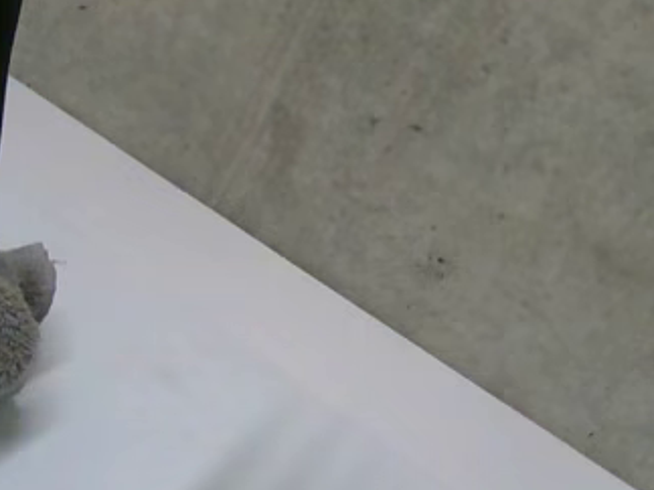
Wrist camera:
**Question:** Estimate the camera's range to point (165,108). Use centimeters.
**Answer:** Approximately 76.5 cm.

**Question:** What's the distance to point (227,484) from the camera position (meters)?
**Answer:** It's about 0.498 m away.

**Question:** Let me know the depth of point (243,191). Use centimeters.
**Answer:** Around 75.7 cm.

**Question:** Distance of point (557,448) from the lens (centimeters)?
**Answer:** Maybe 68.3 cm.

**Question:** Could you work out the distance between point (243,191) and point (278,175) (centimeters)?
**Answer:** I'd say 3.9 cm.

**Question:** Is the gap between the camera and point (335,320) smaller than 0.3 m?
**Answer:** No

